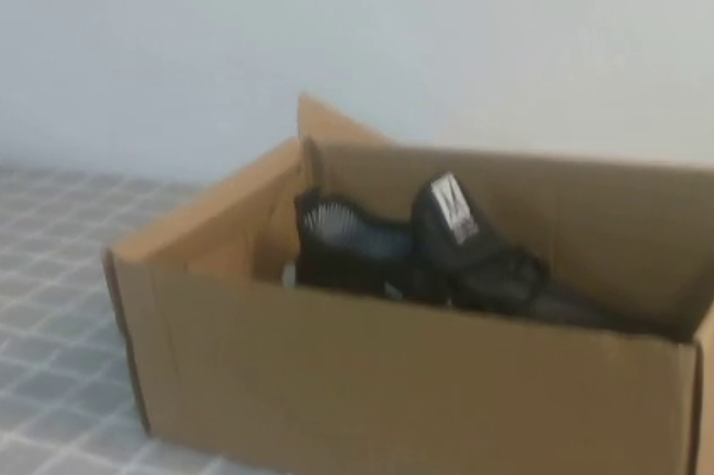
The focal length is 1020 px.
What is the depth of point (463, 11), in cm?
80.7
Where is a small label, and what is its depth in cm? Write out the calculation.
Location: (448, 190)
Opposite edges: (440, 179), (469, 237)
Span in the image = √((469 - 440)² + (237 - 179)²) = 65 px
True span ≈ 3.9 cm
Depth = focal length · true span / span in the image = 1020 · 3.9 / 65 = 61.2 cm
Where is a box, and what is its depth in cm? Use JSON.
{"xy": [513, 424], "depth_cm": 47.2}
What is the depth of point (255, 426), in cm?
56.5
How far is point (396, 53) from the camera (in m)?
0.853
